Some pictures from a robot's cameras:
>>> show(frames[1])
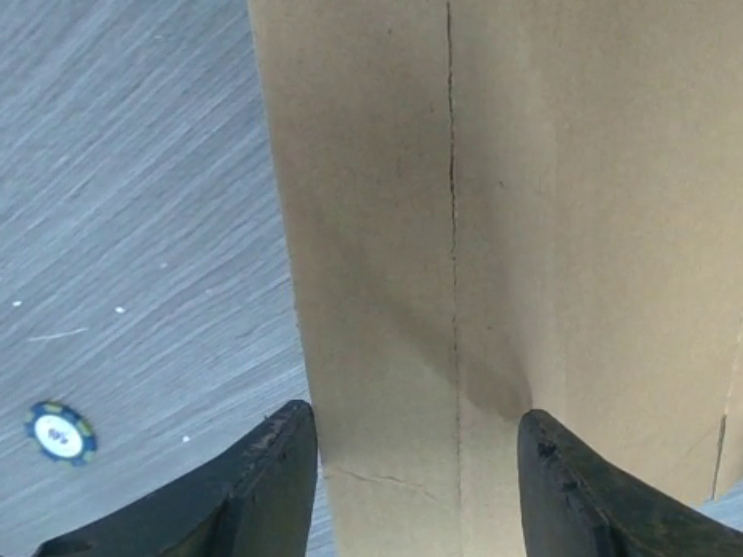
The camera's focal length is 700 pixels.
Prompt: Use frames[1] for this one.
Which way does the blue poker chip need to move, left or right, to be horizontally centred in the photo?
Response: Right.

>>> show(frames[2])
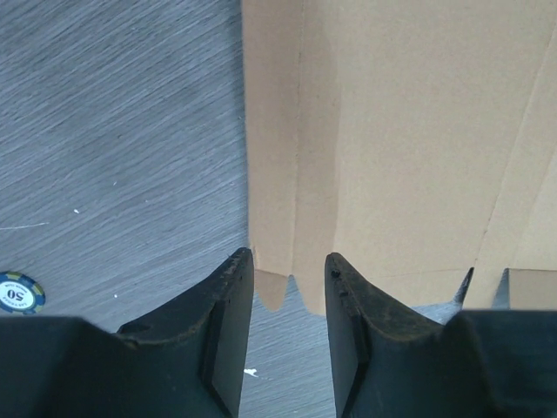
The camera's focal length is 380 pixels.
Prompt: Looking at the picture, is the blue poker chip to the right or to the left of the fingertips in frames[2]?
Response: Left.

